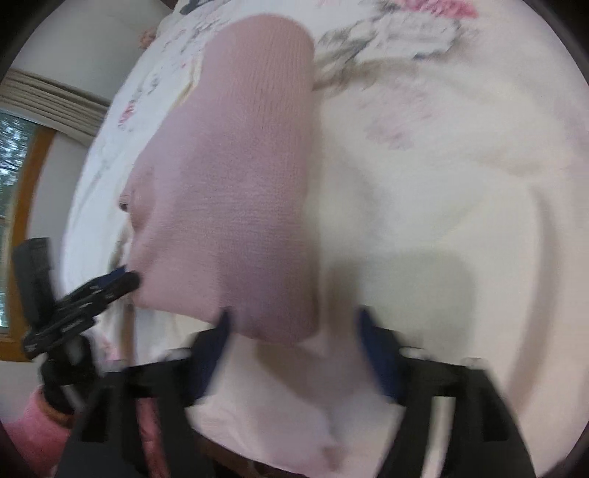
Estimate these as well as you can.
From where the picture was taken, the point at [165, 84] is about 41 centimeters away.
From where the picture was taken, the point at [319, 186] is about 17 centimeters away.
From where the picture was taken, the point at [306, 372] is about 16 centimeters away.
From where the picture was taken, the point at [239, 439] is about 18 centimeters away.
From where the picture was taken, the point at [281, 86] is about 13 centimeters away.
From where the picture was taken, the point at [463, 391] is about 6 centimeters away.
